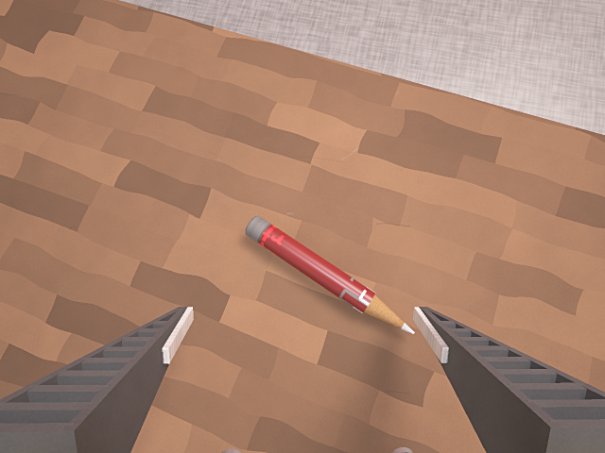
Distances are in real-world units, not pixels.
The estimated distance from the point at 231,194 to the point at 388,179 is 0.086m.
The distance from the point at 81,231 to the marker at 321,272 is 0.136m.
The camera is separated from the point at 231,194 by 0.210m.
From the lens, the marker at 321,272 is about 0.184m away.
The depth of the point at 352,119 is 0.215m.
Measured from the camera, the point at 486,68 is 0.216m away.
The depth of the point at 81,231 is 0.211m.
The point at 525,196 and the point at 352,119 sit about 0.100m from each other.
